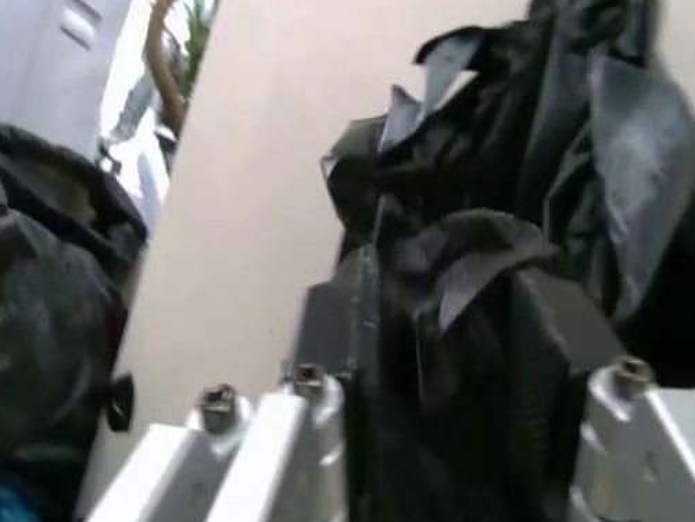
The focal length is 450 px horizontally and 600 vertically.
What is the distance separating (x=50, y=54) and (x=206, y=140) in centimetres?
69.5

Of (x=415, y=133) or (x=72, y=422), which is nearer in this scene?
(x=415, y=133)

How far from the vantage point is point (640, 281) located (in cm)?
25.2

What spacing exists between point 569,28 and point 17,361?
0.653 m

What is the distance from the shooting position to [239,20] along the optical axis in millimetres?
682

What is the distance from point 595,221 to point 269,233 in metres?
0.378

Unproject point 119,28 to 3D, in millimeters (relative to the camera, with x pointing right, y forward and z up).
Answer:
(-583, 1208, 448)

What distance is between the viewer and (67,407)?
61.3 centimetres

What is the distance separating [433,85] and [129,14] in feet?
3.696

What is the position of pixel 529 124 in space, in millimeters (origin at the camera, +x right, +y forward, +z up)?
(149, 360, 84)

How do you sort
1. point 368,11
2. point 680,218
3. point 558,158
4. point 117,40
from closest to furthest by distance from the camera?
point 680,218 < point 558,158 < point 368,11 < point 117,40

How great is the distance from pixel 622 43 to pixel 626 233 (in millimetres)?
142

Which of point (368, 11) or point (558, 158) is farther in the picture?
point (368, 11)

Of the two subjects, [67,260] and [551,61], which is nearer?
[551,61]

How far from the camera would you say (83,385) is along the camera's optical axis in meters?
0.631

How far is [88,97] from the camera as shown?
1.170 metres

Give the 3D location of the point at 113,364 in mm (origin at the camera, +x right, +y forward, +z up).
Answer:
(-348, 690, -116)

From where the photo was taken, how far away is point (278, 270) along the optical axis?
1.784 ft

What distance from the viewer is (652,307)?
0.823ft

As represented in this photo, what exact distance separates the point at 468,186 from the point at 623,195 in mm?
121

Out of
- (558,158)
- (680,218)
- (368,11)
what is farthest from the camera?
(368,11)

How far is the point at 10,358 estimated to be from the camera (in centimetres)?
55.5

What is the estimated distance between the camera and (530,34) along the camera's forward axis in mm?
375
